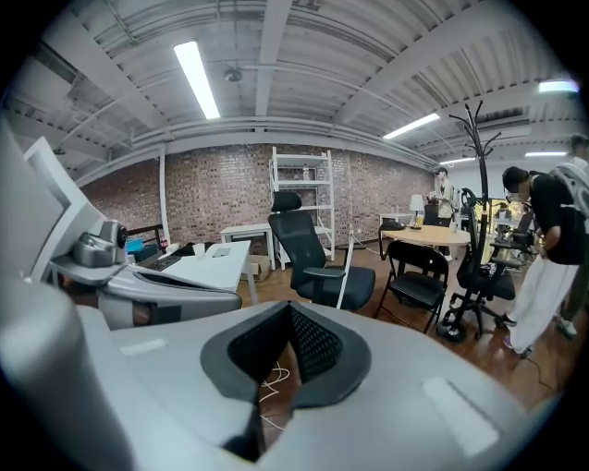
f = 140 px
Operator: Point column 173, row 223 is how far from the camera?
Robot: Roughly 2.22 meters.
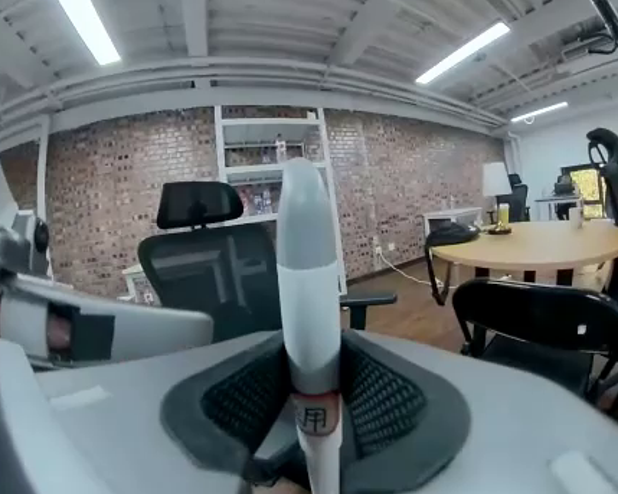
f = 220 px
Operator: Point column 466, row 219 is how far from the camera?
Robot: Roughly 3.00 meters.
